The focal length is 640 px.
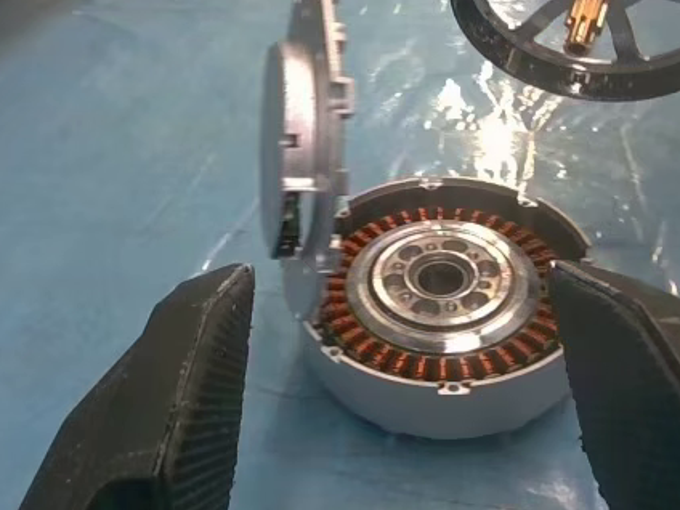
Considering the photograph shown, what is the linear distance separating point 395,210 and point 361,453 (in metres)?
0.087

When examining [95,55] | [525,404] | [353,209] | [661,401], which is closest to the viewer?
[661,401]

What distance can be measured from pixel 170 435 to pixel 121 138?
32.2cm

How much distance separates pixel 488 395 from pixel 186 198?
0.606 feet

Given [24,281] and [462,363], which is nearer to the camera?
[462,363]

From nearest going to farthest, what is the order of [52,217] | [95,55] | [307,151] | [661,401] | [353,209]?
[661,401], [307,151], [353,209], [52,217], [95,55]

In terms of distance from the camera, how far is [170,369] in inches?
2.86

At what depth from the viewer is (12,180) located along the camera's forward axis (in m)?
0.335

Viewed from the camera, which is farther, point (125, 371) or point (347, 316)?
point (347, 316)

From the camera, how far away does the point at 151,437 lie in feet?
0.213

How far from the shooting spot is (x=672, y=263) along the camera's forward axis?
0.230 meters

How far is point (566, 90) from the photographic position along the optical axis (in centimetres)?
21.9

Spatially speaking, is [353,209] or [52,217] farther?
[52,217]

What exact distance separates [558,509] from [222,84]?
318mm

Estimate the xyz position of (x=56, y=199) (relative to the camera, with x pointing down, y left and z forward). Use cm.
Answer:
(-2.8, 14.3, 31.5)

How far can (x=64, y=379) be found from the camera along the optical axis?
0.733 ft

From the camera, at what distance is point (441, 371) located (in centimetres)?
17.9

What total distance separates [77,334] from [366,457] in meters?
0.123

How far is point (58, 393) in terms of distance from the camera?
8.61 inches

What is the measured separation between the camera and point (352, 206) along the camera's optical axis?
229 millimetres

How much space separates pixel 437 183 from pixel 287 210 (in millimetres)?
90

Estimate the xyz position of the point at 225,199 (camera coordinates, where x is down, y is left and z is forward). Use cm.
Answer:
(-2.6, 5.4, 29.6)

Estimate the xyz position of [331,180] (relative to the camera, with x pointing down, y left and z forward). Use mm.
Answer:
(-17, 2, 144)
